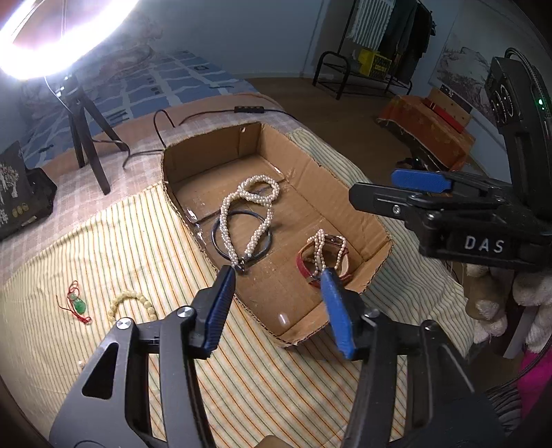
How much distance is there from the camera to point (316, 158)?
36.3cm

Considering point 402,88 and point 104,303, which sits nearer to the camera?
point 104,303

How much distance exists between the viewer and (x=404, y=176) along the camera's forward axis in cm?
17.1

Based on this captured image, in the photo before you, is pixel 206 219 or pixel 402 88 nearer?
pixel 206 219

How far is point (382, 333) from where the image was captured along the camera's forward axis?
6.0cm

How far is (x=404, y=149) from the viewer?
1.247 m

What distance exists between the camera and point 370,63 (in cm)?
145.4

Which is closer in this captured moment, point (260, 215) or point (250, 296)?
point (250, 296)

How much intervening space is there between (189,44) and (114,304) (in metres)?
1.652

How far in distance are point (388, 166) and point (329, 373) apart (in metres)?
1.132

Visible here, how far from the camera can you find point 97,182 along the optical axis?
0.263 meters

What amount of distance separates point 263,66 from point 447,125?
1611 millimetres

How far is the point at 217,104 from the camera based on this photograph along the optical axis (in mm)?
454

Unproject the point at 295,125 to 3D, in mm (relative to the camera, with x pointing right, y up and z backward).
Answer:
(42, 199, -432)

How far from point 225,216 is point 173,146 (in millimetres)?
114

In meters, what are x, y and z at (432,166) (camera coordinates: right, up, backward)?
(1.144, 0.373, -1.215)

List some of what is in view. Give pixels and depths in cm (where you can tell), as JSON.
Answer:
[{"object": "dark ring", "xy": [221, 241]}, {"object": "cardboard box", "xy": [348, 193]}, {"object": "cream bead bracelet", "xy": [133, 303]}, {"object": "long pearl necklace", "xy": [248, 214]}, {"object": "red watch", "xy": [305, 271], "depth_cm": 22.3}]

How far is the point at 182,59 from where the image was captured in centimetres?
82.6
